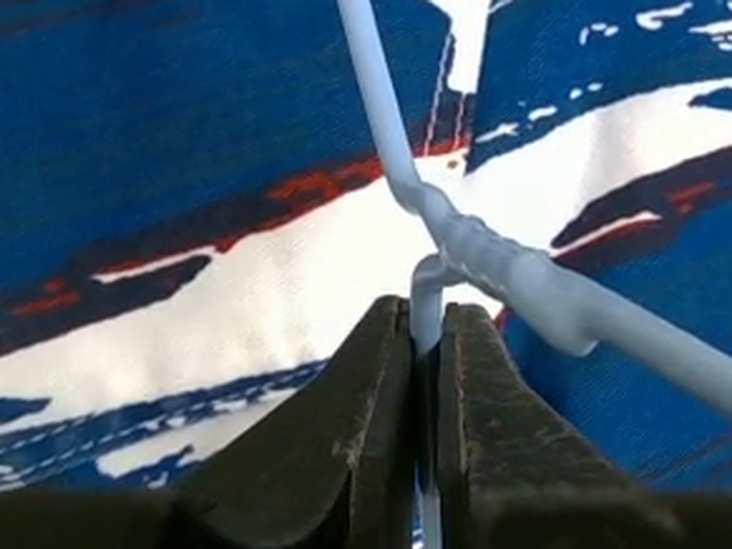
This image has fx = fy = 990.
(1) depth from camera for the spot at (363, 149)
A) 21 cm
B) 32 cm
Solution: A
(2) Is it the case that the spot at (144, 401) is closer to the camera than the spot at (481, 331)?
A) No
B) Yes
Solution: A
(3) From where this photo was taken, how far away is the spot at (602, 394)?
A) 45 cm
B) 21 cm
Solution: B
